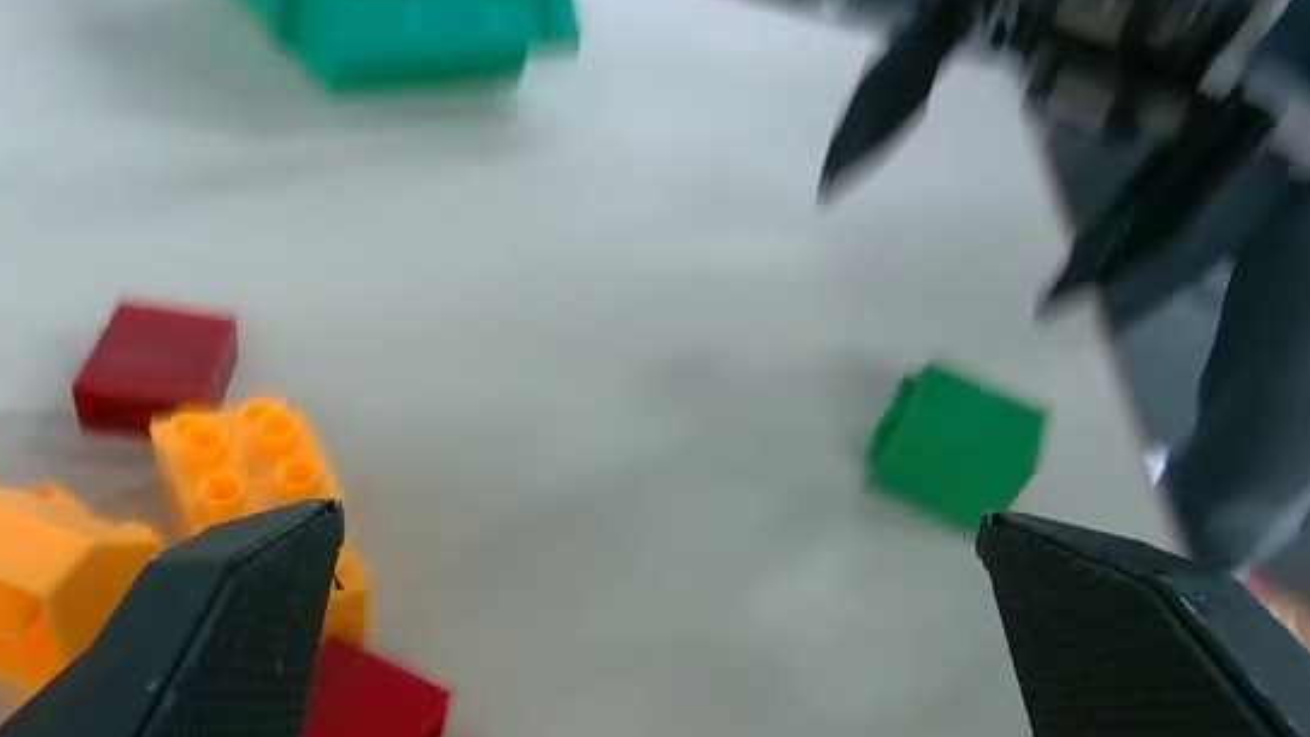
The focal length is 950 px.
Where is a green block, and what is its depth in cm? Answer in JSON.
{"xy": [957, 449], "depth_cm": 27.4}
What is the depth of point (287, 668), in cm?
8.6
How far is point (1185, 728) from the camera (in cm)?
6.8
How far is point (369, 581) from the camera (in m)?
0.224
